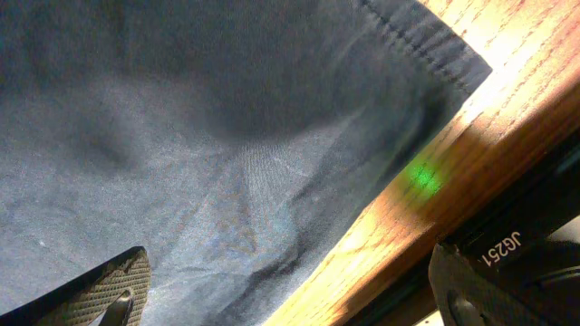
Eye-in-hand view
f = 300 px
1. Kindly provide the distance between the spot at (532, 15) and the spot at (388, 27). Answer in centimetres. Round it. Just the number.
5
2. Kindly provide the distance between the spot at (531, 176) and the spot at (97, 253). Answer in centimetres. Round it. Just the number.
21
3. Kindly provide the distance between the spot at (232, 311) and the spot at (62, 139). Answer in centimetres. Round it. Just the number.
13
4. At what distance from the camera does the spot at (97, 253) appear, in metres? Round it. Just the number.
0.15
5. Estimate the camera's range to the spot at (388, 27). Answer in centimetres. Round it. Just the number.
9
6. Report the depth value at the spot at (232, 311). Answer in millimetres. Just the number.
181
